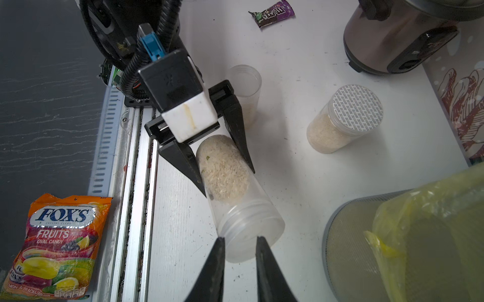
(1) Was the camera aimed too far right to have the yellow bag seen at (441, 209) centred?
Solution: no
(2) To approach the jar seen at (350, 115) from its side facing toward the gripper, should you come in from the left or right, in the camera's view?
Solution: left
